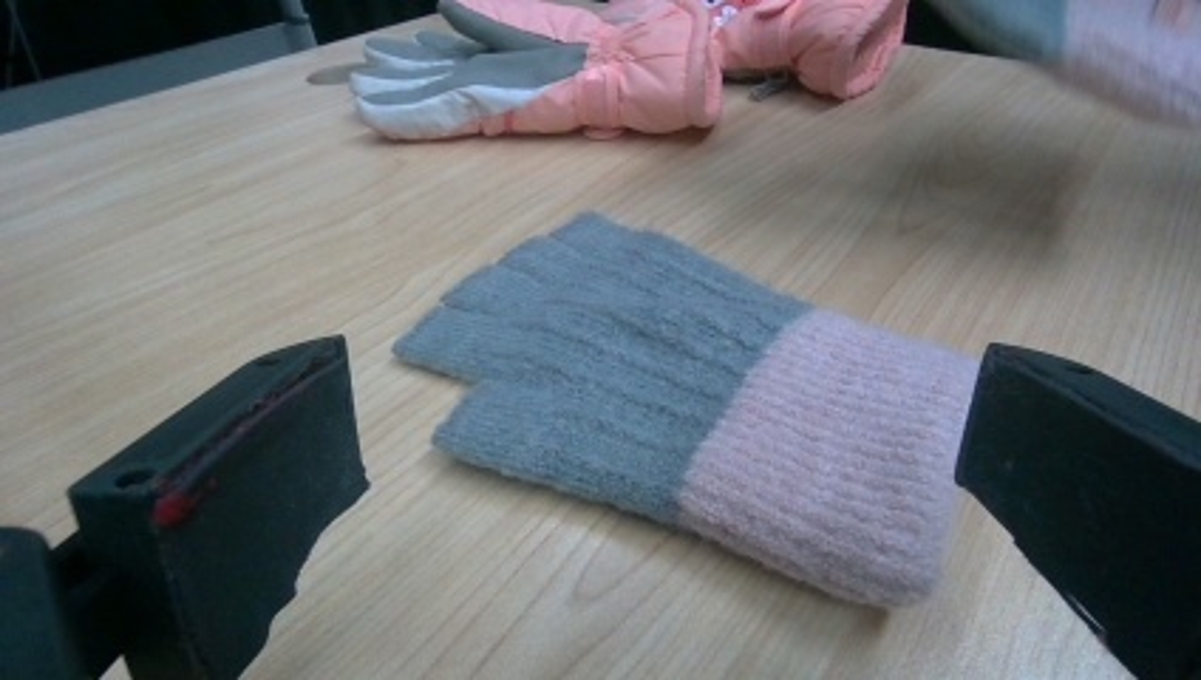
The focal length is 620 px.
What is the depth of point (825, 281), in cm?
21.6
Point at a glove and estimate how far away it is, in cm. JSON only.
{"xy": [706, 403], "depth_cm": 15.4}
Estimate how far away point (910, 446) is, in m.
0.132
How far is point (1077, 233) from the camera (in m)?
0.232
